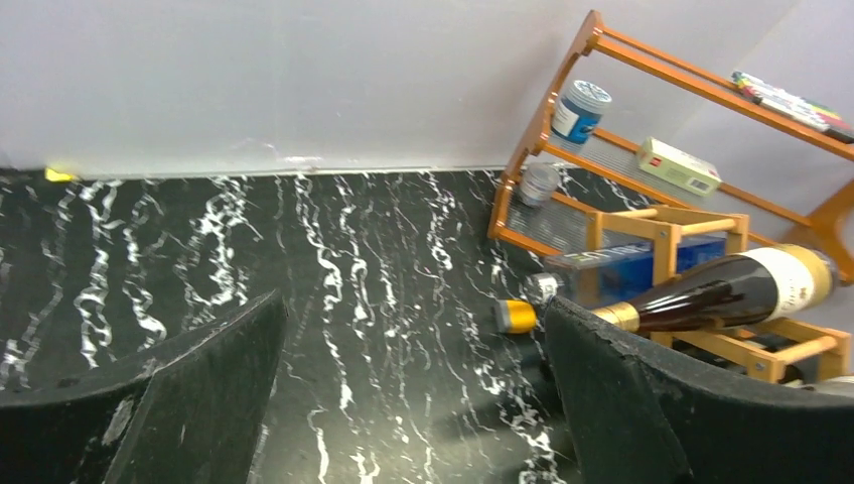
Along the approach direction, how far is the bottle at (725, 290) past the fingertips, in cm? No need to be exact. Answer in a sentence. The along-axis distance from the fingertips to the bottle at (725, 290) works out to 15 cm.
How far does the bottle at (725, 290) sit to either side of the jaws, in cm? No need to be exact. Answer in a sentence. Taken left-right from the claw, the bottle at (725, 290) is located 30 cm right.
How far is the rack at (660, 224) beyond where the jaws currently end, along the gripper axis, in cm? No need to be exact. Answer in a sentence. Moving straight along its axis, the tool tip reaches the level of the rack at (660, 224) after 23 cm.
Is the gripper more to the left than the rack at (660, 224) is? yes
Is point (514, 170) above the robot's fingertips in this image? Yes.
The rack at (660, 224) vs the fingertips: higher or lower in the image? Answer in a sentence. In the image, the rack at (660, 224) appears higher than the fingertips.
